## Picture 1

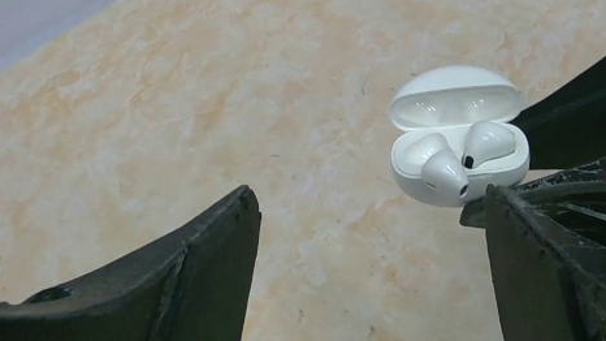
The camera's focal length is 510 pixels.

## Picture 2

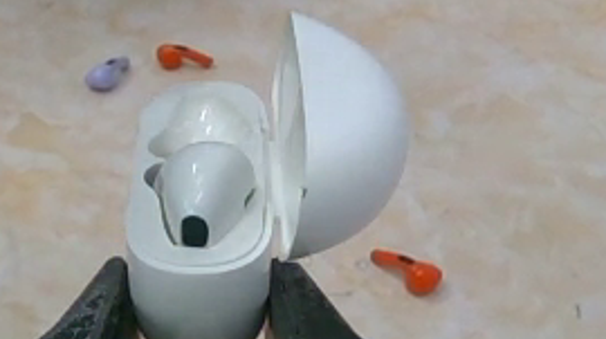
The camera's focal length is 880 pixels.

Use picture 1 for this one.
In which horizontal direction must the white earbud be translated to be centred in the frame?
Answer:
Left.
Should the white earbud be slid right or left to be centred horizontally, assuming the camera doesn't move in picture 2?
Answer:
Right.
